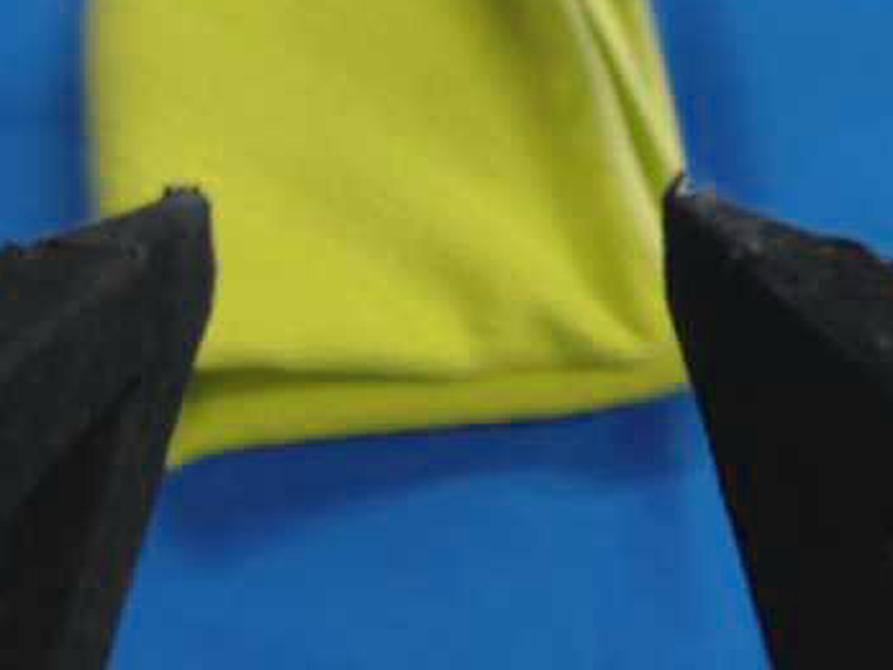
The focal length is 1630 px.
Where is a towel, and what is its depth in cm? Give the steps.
Pixel: (365, 139)
Opposite edges: (90, 181), (670, 98)
Size in pixels = sqrt((670 - 90)**2 + (181 - 98)**2) = 586 px
Physical size ~ 13.6 cm
Depth = focal length * physical size / size in pixels = 1630 * 13.6 / 586 = 37.8 cm
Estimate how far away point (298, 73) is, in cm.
38.9
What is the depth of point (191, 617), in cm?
34.3
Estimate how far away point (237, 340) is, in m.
0.340
